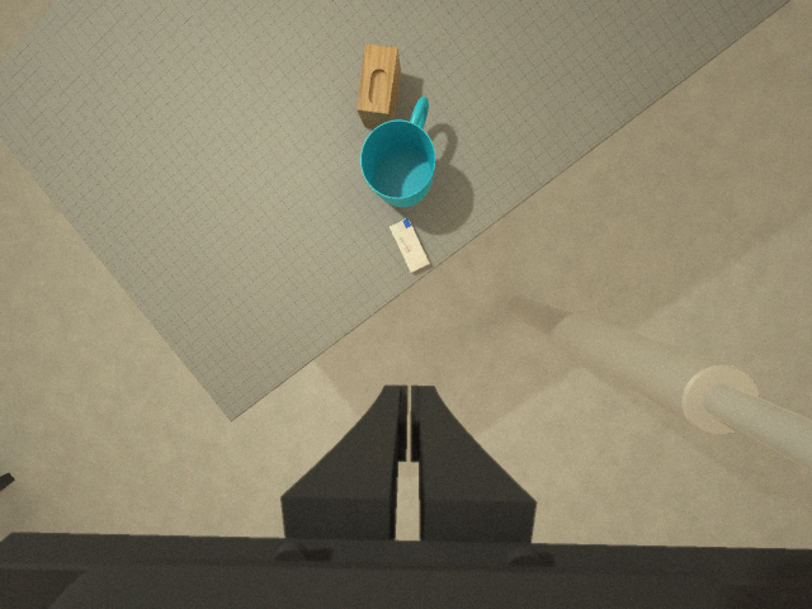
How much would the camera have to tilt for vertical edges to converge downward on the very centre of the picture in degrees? 8
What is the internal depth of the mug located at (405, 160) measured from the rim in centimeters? 6.9
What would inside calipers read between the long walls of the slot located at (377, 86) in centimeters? 1.8
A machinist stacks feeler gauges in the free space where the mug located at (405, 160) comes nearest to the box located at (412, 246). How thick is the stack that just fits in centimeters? 1.4
